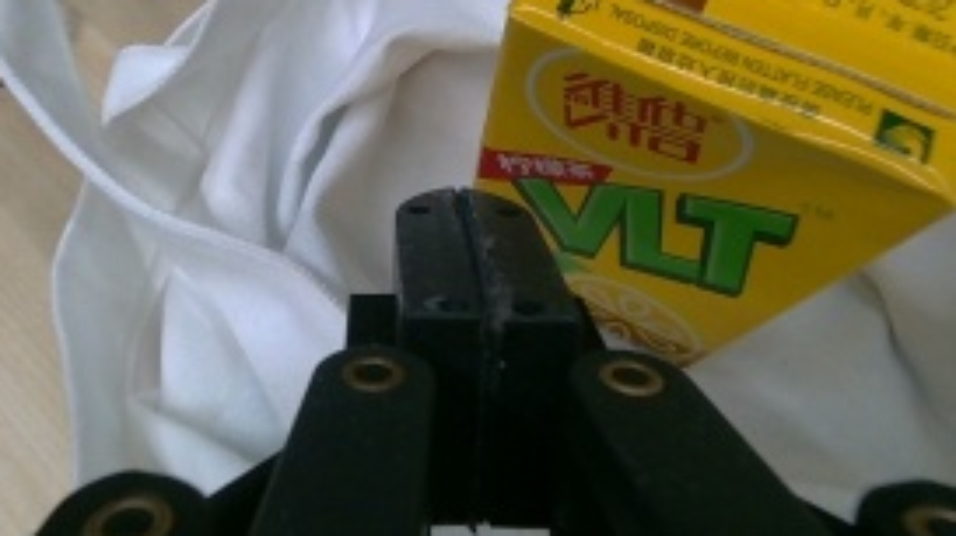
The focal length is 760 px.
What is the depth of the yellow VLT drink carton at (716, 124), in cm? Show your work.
Actual span ≈ 6.2 cm
Endpoints: (504, 48), (953, 209)
Span in the image = √((953 − 504)² + (209 − 48)²) = 477 px
Depth = focal length × actual span ÷ span in the image = 760 × 6.2 ÷ 477 = 9.9 cm
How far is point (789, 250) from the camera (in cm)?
12.3
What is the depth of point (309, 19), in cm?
20.6
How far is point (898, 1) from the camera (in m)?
0.106
